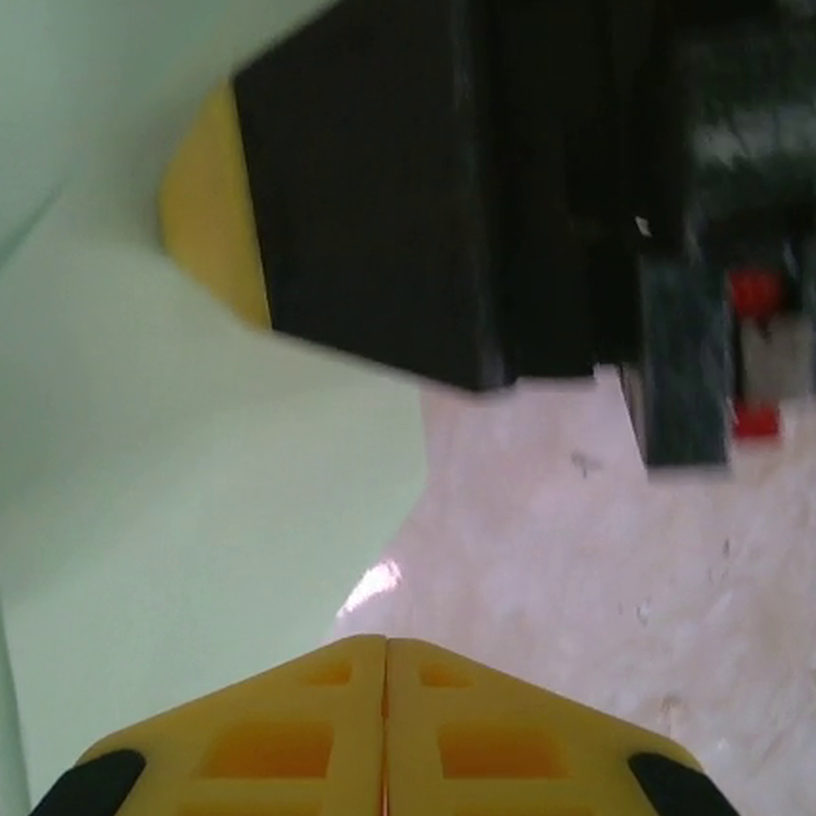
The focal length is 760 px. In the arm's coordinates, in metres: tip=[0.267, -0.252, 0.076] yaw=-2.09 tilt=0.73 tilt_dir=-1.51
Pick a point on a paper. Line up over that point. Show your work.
Paper: at (165, 470)
Where the gripper would land: (189, 554)
Error right in the image: about -0.004 m
Error up in the image: about 0.017 m
Image right, in the arm's axes = (cos(yaw), sin(yaw)) = (cos(-2.09), sin(-2.09)) = (-0.496, -0.868)
Image up, in the arm's axes = (-sin(yaw), cos(yaw)) = (0.868, -0.496)
Move = error right * image right + error up * image up = -0.004 * (-0.496, -0.868) + 0.017 * (0.868, -0.496) = (0.017, -0.005) m
New position = tip + move = (0.267, -0.252) + (0.017, -0.005) = (0.284, -0.257) m
Distance to move = sqrt(0.017^2 + (-0.005)^2) = 0.018 m
Lined up before moving (within 0.02 m)? 0.018 < 0.02, so yes
